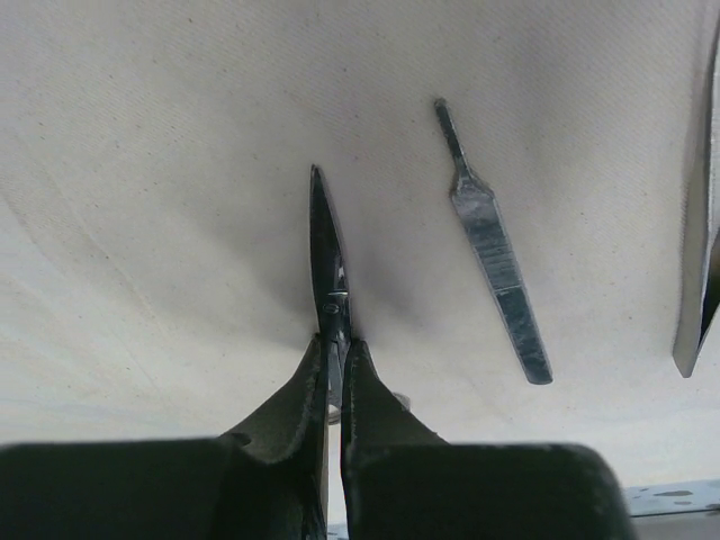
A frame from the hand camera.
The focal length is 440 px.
depth to pixel (168, 406) (centimetres): 18.5
proximity winner pixel (291, 372) vs pixel (575, 307): pixel (575, 307)
distance camera to pixel (646, 393) (centimetres): 17.3
distant one of pixel (24, 273), pixel (645, 434): pixel (645, 434)
depth to pixel (156, 370) (centimetres): 16.1
Distance (pixel (645, 434), pixel (575, 307)) (centimetres): 12.2
